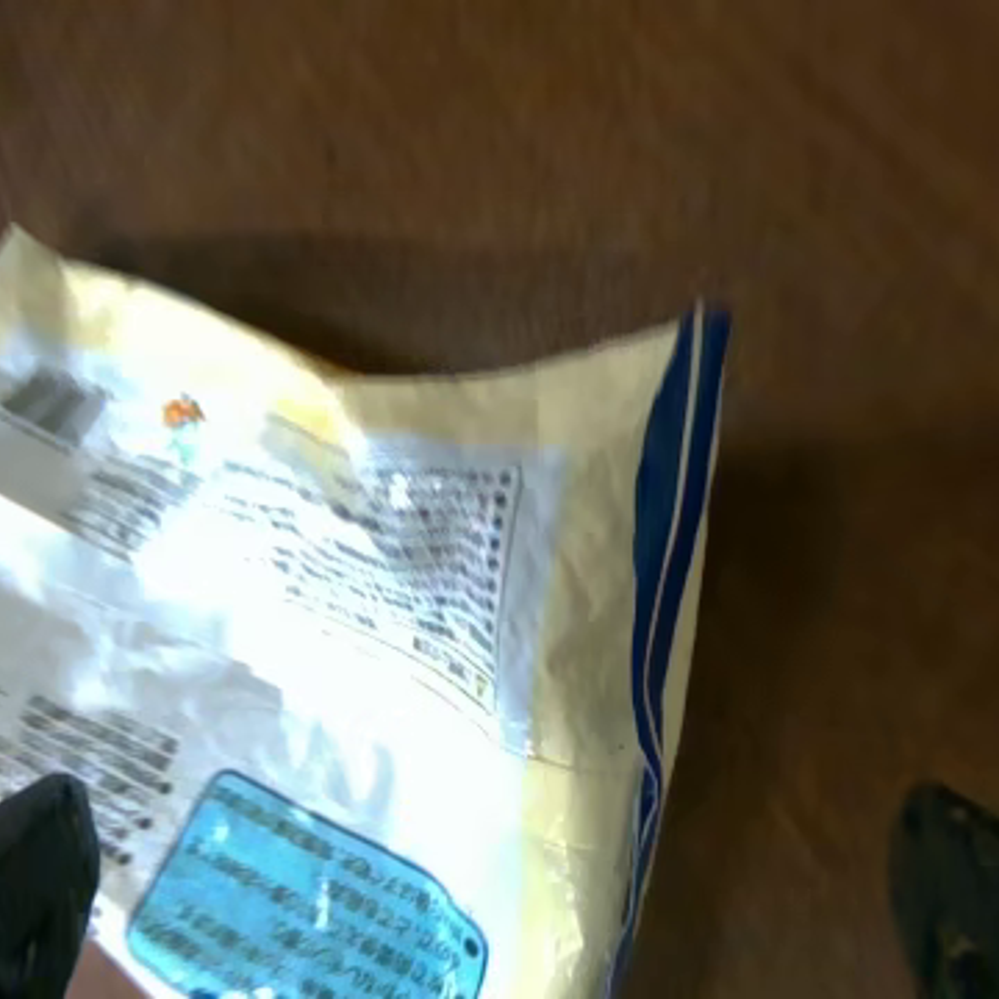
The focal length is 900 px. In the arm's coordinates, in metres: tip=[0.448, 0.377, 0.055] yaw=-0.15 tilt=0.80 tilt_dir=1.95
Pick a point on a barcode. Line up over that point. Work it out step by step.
Barcode: pixel (51, 403)
Spot straight below the gripper: (570, 809)
Offset right in the picture ≈ -0.120 m
Offset up in the picture ≈ 0.075 m
Picture right, in the arm's axes = (cos(yaw), sin(yaw)) = (cos(-0.15), sin(-0.15)) = (0.989, -0.149)
Picture up, in the arm's axes = (-sin(yaw), cos(yaw)) = (0.149, 0.989)
Move = offset right × picture right + offset up × picture up = -0.120 × (0.989, -0.149) + 0.075 × (0.149, 0.989) = (-0.108, 0.092) m
Goal = tip + move = (0.448, 0.377) + (-0.108, 0.092) = (0.340, 0.469) m
Length of the move = √((-0.108)² + 0.092²) = 0.142 m
Already lined up (within 0.02 m)? 0.142 ≥ 0.02, so no
